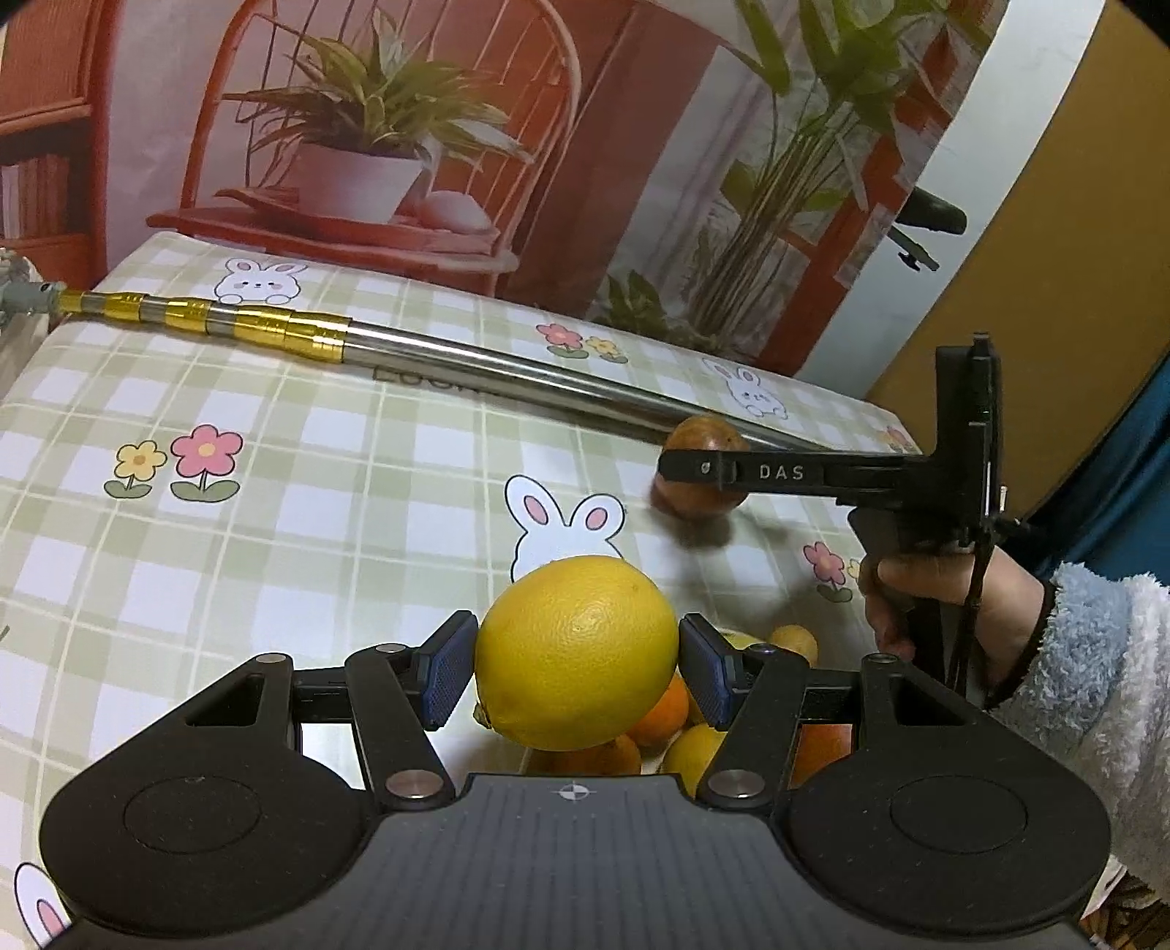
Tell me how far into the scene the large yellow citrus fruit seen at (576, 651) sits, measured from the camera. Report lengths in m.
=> Approx. 0.121 m
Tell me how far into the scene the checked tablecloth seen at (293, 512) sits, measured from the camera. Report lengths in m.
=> Approx. 0.238 m
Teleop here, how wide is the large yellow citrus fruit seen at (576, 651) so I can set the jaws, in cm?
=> Approx. 5.1 cm
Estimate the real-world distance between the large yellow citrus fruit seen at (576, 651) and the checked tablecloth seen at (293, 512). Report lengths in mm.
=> Approx. 181 mm
